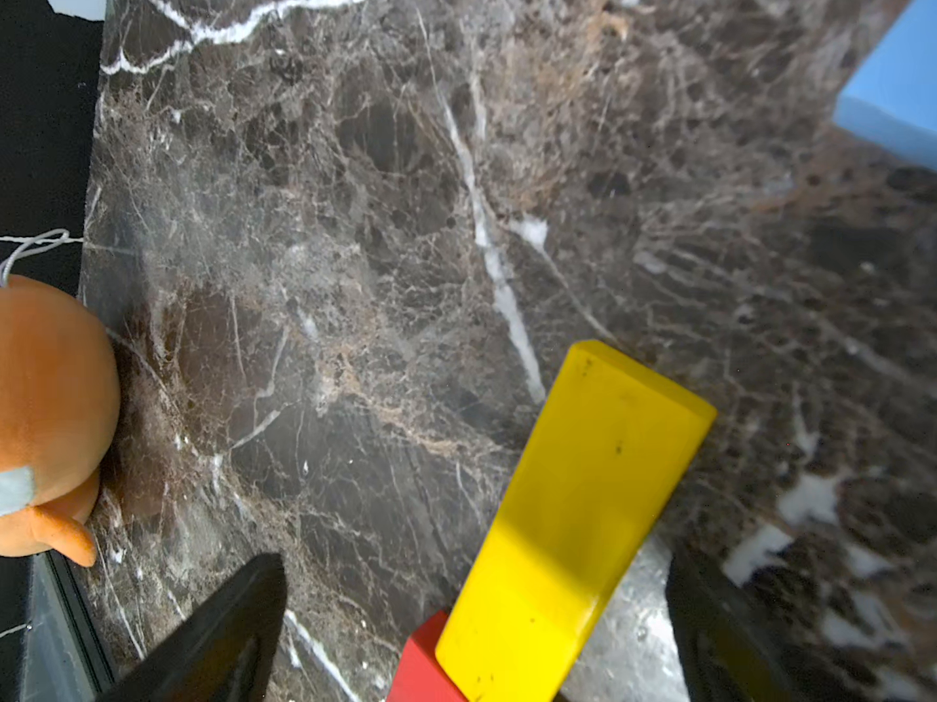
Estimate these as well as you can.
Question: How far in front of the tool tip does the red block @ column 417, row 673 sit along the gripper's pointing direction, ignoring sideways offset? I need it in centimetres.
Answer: 0.6 cm

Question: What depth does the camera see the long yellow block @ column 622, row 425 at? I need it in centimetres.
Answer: 8.9 cm

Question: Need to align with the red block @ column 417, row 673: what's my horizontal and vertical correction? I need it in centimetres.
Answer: 1.5 cm left; 5.0 cm down

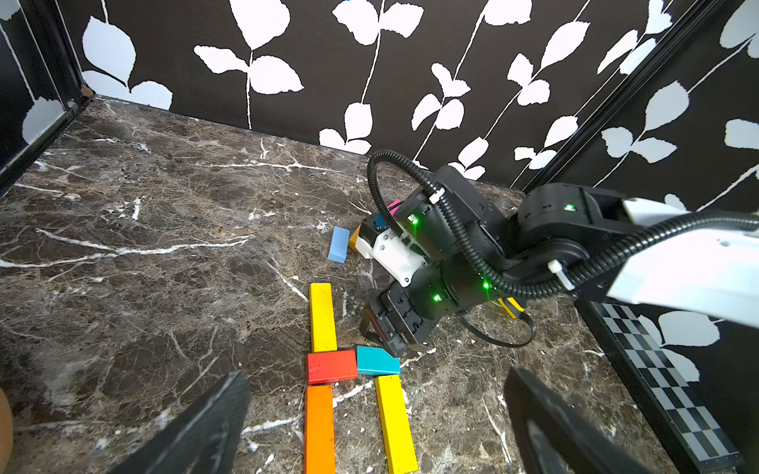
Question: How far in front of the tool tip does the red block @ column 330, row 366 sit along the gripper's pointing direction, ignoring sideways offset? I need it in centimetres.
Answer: 15.4 cm

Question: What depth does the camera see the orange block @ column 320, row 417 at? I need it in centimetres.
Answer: 28.5 cm

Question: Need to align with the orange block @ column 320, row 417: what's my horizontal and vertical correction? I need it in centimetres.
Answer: 5.6 cm left; 20.8 cm down

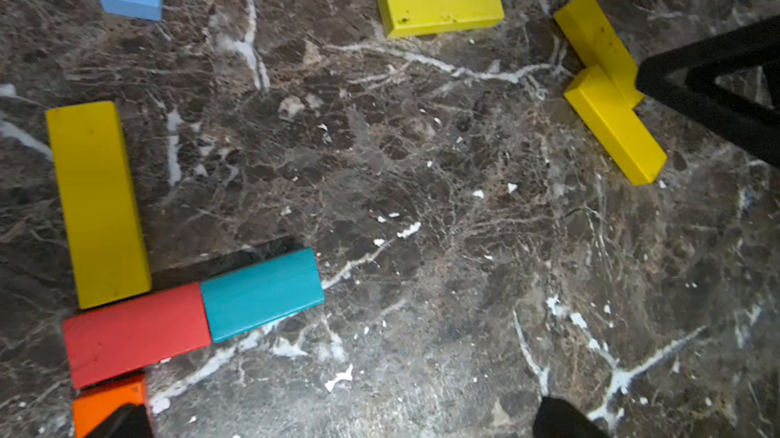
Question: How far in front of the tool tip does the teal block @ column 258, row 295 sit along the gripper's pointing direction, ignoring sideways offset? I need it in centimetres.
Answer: 9.7 cm

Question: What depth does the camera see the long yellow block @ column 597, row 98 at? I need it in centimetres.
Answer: 29.7 cm

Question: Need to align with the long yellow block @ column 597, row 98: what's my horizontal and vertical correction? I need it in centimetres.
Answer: 19.5 cm right; 1.3 cm up

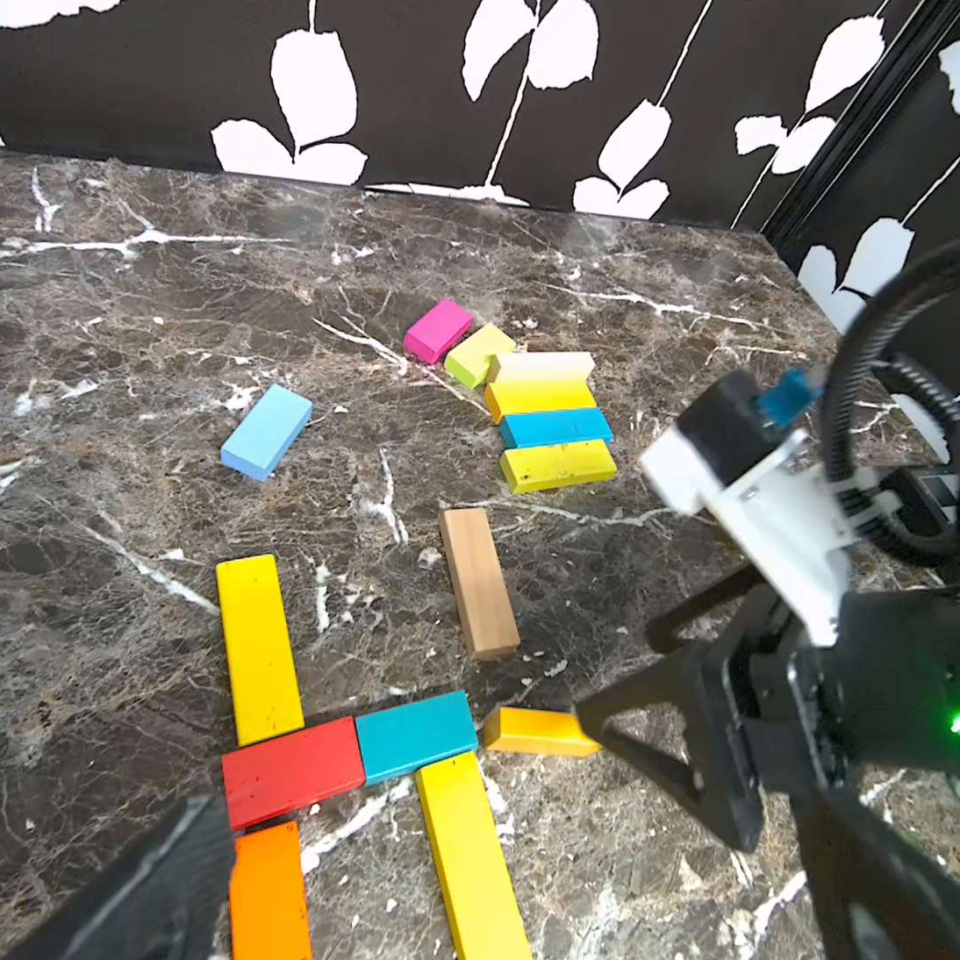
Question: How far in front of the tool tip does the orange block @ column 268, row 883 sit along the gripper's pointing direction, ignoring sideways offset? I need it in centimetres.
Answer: 8.9 cm

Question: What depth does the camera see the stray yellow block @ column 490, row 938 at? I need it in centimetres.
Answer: 26.6 cm

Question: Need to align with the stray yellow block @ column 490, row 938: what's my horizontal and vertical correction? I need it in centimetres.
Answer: 0.8 cm left; 20.4 cm down

